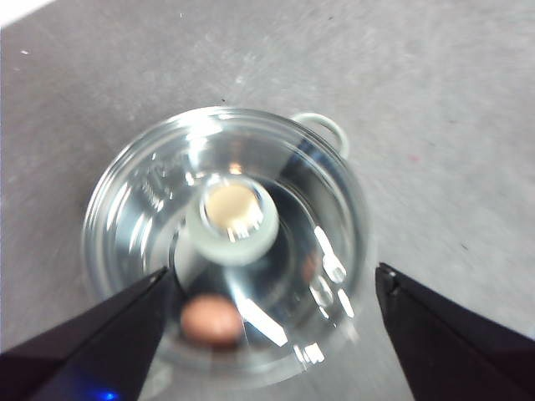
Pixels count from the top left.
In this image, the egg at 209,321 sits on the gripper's left.
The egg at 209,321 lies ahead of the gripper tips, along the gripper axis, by 0.162 meters.
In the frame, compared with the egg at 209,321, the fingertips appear higher.
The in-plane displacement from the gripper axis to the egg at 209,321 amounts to 0.057 meters to the left and 0.145 meters down.
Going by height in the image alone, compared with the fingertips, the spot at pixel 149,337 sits lower.
